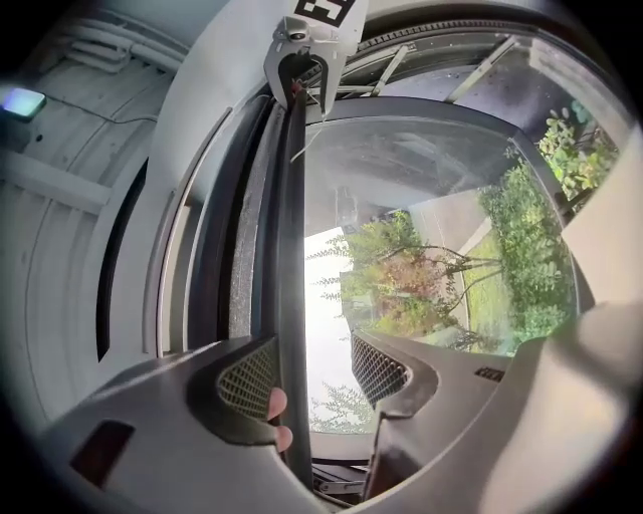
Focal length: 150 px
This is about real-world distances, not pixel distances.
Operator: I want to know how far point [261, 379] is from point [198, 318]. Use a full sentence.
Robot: Going straight from point [261, 379] to point [198, 318] covers 3.5 inches.
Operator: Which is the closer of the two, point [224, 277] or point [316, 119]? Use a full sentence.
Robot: Of point [224, 277] and point [316, 119], the shallower in depth is point [224, 277].
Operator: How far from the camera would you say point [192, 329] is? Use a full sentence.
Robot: The z-distance from the camera to point [192, 329] is 4.4 inches.
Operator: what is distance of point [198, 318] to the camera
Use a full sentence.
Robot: The distance between the lens and point [198, 318] is 4.6 inches.
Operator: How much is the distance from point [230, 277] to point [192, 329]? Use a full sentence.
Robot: The direct distance between point [230, 277] and point [192, 329] works out to 2.6 inches.
